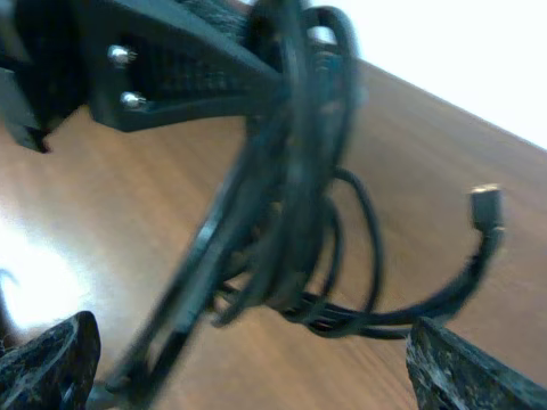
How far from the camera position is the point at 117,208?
55.7 centimetres

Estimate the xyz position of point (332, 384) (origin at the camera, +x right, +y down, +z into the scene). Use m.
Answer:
(0.060, 0.184, 0.383)

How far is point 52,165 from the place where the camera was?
2.080 feet

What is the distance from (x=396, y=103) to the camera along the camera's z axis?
2.135ft

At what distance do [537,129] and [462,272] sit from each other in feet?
0.870

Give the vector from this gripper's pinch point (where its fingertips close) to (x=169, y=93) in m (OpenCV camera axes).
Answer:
(-0.038, -0.079, 0.053)

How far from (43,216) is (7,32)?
0.536 m

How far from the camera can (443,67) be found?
1.998ft

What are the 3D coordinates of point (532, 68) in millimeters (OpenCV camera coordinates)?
(347, -183, 507)

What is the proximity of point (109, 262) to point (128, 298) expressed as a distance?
0.222 ft

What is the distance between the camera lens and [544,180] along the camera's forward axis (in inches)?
20.43

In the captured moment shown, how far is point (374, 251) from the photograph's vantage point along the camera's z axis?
1.534 feet

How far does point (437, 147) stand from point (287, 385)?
0.411 metres

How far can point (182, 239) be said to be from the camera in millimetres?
512

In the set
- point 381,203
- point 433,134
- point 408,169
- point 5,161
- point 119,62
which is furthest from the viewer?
point 5,161

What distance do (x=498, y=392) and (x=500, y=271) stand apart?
1.448 feet

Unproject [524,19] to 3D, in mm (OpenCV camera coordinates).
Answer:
(321, -237, 483)

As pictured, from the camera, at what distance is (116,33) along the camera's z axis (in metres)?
0.124

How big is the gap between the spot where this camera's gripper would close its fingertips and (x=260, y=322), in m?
0.350

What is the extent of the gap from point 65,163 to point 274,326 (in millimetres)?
474

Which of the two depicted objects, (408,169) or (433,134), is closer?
(408,169)

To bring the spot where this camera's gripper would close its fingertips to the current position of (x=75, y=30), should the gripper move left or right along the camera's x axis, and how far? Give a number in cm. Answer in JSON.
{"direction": "left", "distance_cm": 6.4}

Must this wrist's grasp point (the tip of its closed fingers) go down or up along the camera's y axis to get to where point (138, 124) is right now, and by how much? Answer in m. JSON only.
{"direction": "up", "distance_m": 0.068}

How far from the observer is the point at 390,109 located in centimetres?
64.2

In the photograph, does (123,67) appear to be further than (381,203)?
No

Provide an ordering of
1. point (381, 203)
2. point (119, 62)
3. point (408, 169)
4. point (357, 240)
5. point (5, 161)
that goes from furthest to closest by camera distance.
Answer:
1. point (5, 161)
2. point (408, 169)
3. point (381, 203)
4. point (357, 240)
5. point (119, 62)

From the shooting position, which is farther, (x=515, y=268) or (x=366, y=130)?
(x=366, y=130)
